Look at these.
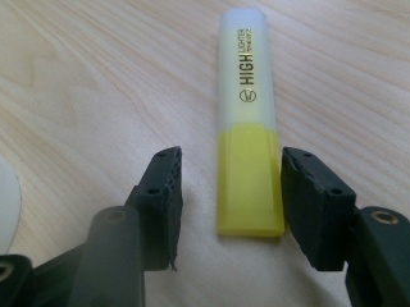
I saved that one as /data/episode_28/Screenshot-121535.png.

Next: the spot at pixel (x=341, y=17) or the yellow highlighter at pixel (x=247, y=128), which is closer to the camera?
the yellow highlighter at pixel (x=247, y=128)

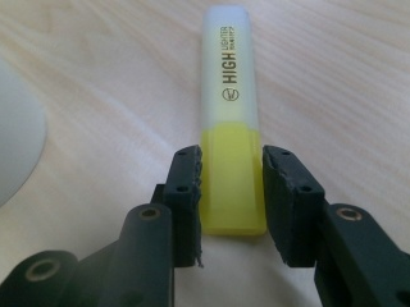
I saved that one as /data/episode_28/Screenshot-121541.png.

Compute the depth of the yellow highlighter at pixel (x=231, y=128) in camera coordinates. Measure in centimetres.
approximately 9.9 centimeters

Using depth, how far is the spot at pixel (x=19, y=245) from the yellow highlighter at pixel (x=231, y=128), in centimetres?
approximately 9.1 centimeters

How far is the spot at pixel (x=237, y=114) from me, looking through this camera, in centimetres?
approximately 10.1 centimeters

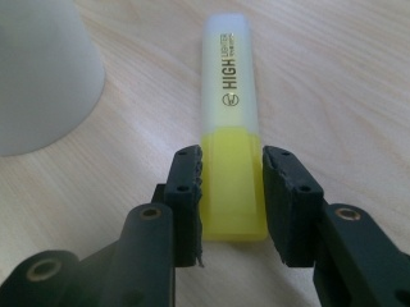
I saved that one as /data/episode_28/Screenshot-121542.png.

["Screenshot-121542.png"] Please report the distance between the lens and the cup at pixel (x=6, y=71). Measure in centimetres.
approximately 10.0 centimeters

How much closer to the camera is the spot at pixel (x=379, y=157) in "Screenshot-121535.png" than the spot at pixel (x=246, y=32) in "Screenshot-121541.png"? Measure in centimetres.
2.6 centimeters

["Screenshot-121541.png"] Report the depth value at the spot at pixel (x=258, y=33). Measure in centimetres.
approximately 15.7 centimeters

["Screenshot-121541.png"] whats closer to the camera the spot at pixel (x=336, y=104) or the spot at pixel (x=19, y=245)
the spot at pixel (x=19, y=245)

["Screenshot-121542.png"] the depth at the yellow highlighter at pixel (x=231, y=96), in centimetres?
approximately 11.4 centimeters

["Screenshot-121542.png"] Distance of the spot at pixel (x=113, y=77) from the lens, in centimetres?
approximately 15.3 centimeters

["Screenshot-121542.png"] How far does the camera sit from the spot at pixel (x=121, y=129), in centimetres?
approximately 13.6 centimeters

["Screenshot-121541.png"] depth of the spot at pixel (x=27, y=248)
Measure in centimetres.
approximately 10.5 centimeters

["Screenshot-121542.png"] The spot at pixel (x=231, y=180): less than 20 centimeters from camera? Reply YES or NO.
YES

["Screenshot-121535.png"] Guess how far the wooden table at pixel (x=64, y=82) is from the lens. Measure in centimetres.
approximately 15.1 centimeters

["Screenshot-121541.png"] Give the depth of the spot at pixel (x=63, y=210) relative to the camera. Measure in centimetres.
approximately 11.1 centimeters

